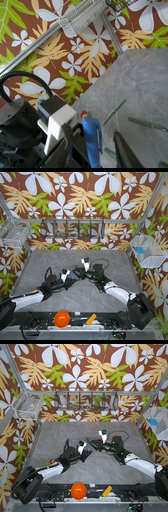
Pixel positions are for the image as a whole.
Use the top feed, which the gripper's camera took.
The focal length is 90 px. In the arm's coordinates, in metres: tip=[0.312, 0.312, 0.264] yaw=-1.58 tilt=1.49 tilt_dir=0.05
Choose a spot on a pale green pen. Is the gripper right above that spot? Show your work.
Pale green pen: at (113, 112)
Where the gripper would land: (91, 137)
Gap right in the picture ≈ -0.048 m (as if seen from straight overhead; perspective puts the point's pixel right of the landing spot)
Gap up in the picture ≈ 0.231 m
Picture right, in the arm's axes = (cos(yaw), sin(yaw)) = (cos(-1.58), sin(-1.58)) = (-0.009, -1.000)
Picture up, in the arm's axes = (-sin(yaw), cos(yaw)) = (1.000, -0.009)
Move = gap right · picture right + gap up · picture up = -0.048 · (-0.009, -1.000) + 0.231 · (1.000, -0.009) = (0.231, 0.046) m
Target = tip + move = (0.312, 0.312) + (0.231, 0.046) = (0.543, 0.358) m
Distance to move = √(0.231² + 0.046²) = 0.236 m
Lined up (within 0.02 m)? 0.236 ≥ 0.02, so no
